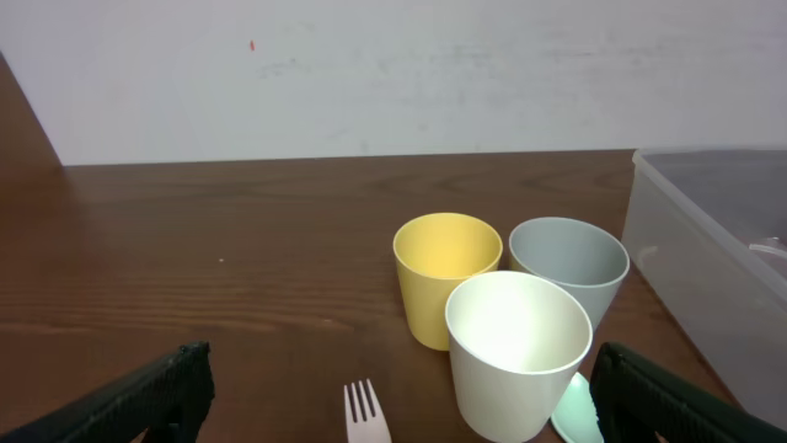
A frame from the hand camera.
Camera view: the container at (706, 220) left or right of the gripper? Tell me briefly.
Answer:
Right, that's it.
From this vantage point, how far off is the container at (706, 220)? Tell me briefly.
Answer:
The camera is 25.8 cm from the container at (706, 220).
